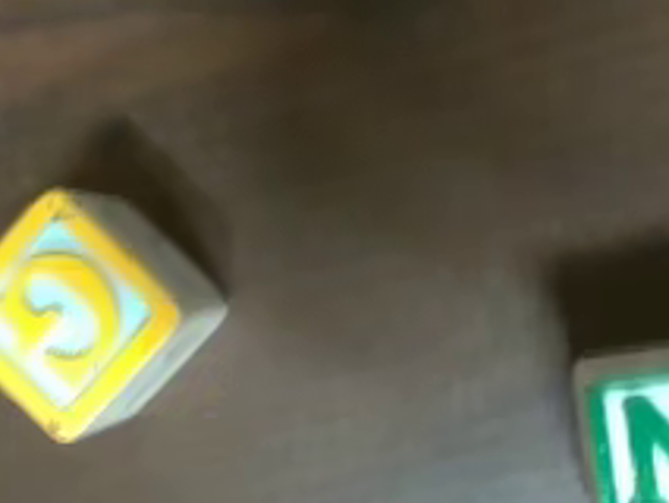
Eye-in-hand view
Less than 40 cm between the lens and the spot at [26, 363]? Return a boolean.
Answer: True
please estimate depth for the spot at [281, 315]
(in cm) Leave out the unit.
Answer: 19.4
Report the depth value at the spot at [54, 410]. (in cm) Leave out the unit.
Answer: 16.9
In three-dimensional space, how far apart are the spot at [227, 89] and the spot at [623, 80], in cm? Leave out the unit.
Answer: 7.3
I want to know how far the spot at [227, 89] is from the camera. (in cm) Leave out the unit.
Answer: 19.6
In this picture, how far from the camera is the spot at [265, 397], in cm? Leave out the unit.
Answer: 19.4
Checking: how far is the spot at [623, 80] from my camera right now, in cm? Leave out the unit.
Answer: 18.4
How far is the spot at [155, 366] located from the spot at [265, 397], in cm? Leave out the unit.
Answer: 2.7
